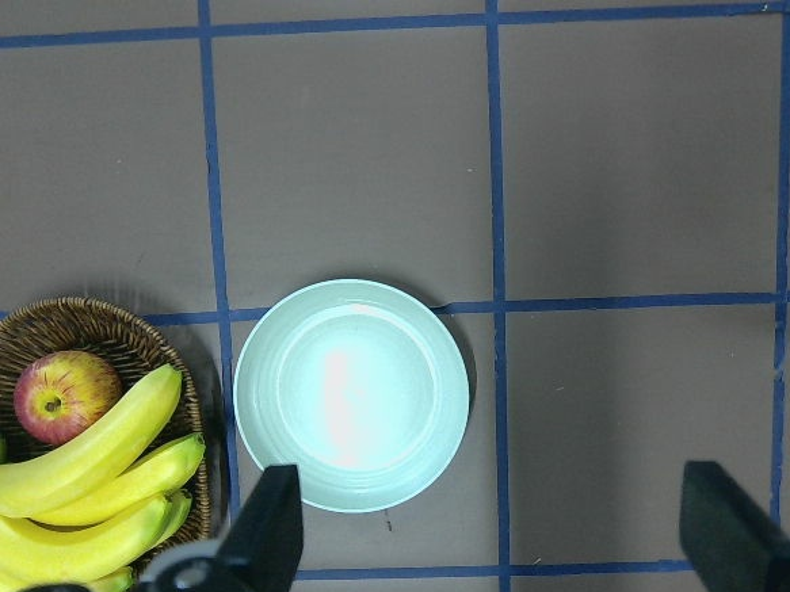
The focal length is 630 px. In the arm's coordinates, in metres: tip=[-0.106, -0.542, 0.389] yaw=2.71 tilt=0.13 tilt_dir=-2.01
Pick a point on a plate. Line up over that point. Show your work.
Plate: pixel (354, 386)
Spot straight below the gripper: (468, 333)
Offset right in the picture ≈ -0.099 m
Offset up in the picture ≈ -0.044 m
Picture right, in the arm's axes = (cos(yaw), sin(yaw)) = (cos(2.71), sin(2.71)) = (-0.908, 0.418)
Picture up, in the arm's axes = (-sin(yaw), cos(yaw)) = (-0.418, -0.908)
Move = offset right × picture right + offset up × picture up = -0.099 × (-0.908, 0.418) + (-0.044) × (-0.418, -0.908) = (0.108, -0.001) m
Target = tip + move = (-0.106, -0.542) + (0.108, -0.001) = (0.002, -0.543) m
Distance to move = √(0.108² + (-0.001)²) = 0.108 m
Lined up to begin with (within 0.02 m)? 0.108 ≥ 0.02, so no
